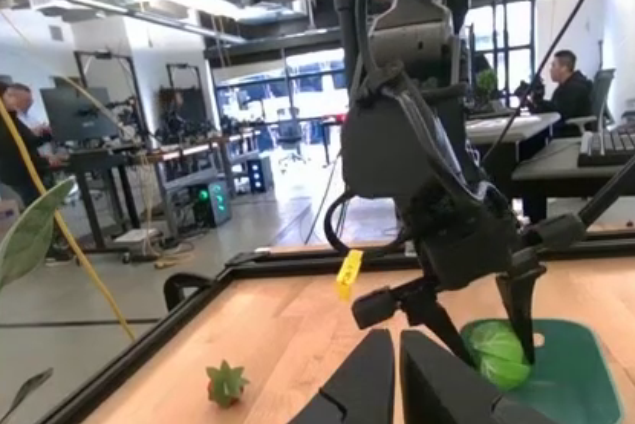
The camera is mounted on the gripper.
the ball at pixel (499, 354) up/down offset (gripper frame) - Down by 13.2 centimetres.
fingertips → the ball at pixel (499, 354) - 28.5 centimetres.
